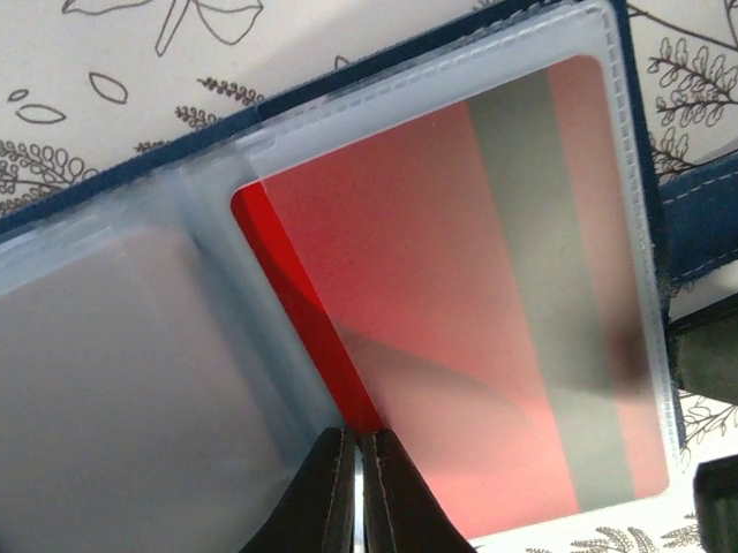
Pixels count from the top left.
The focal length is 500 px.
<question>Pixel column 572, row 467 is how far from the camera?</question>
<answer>around 0.099 metres</answer>
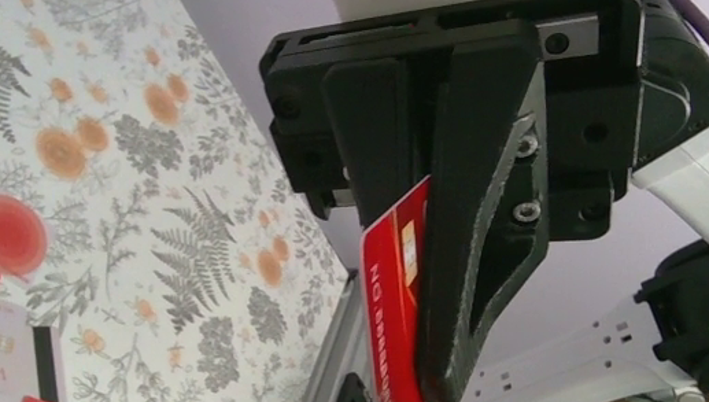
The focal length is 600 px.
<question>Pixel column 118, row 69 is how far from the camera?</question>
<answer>around 0.530 metres</answer>
